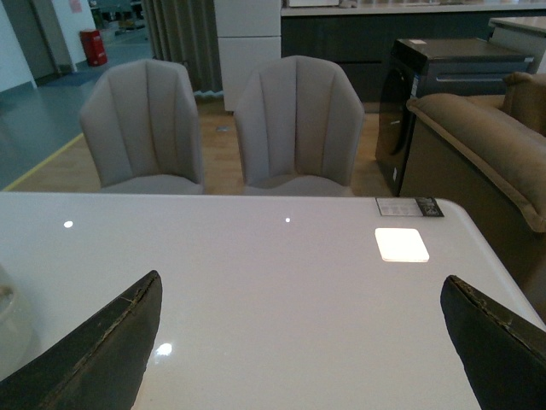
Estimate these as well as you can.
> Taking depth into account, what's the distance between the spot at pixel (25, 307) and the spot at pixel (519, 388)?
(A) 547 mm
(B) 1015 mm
(A)
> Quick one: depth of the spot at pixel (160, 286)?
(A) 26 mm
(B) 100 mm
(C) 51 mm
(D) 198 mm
(B)
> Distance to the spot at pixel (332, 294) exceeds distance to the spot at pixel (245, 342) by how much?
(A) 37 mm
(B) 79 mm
(B)
